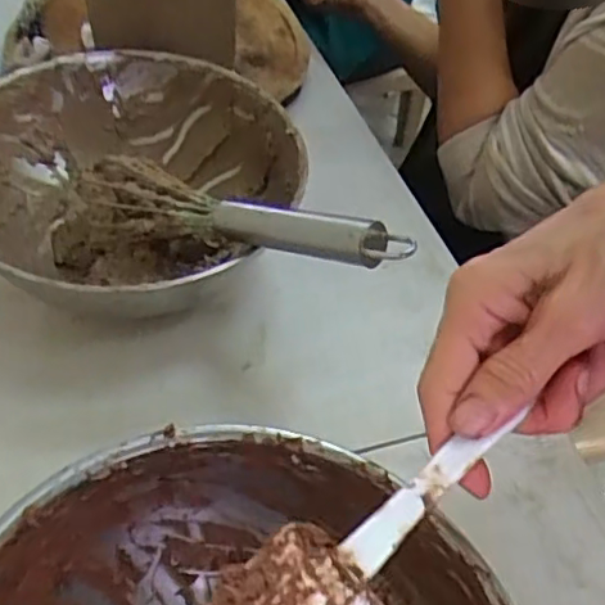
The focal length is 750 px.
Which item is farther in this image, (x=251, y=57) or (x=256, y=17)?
(x=256, y=17)

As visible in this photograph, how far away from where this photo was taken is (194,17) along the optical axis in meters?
0.714

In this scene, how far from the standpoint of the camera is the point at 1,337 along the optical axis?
52.4 cm

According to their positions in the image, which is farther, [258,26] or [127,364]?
[258,26]

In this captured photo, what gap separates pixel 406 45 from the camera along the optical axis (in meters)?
1.020

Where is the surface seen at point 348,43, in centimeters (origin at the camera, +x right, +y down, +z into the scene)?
(7.5, -42.3, 123.6)

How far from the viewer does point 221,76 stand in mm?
602

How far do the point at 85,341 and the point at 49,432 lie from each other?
2.90 inches

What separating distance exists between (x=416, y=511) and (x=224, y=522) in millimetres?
166

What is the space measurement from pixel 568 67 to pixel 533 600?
38.9cm

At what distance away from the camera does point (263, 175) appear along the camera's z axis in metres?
0.602

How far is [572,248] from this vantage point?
0.264 meters

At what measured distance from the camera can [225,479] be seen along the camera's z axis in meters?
0.384

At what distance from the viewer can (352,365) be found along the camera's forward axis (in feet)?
1.716

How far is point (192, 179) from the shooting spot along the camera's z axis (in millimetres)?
642

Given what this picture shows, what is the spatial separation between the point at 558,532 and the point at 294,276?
24.4 centimetres

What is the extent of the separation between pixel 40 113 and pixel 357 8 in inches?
18.04

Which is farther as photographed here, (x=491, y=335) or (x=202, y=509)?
(x=202, y=509)

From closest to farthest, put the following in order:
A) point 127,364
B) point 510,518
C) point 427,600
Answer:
1. point 427,600
2. point 510,518
3. point 127,364

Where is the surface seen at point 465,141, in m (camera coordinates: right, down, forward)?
(0.141, -0.139, 0.657)

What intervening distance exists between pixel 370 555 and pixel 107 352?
12.40 inches

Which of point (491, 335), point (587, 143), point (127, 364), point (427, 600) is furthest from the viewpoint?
point (587, 143)

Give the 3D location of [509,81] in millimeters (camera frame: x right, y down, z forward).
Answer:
(187, -200, 690)
